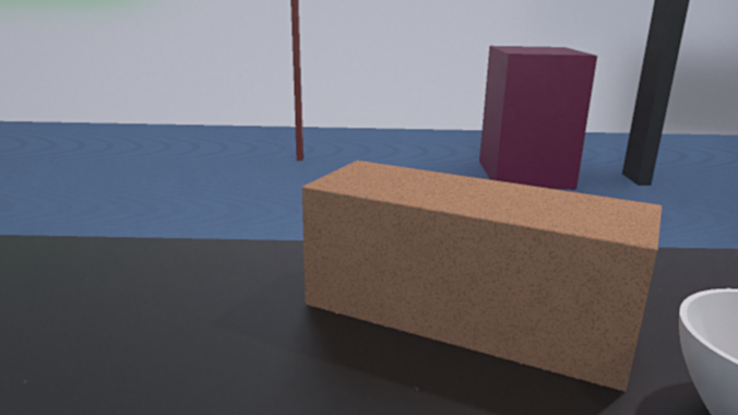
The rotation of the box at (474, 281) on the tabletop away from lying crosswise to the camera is 27 deg.
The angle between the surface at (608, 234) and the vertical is 89 deg.
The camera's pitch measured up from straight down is 70 deg.
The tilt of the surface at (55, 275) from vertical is 90 deg.
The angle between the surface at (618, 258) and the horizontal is 90 deg.
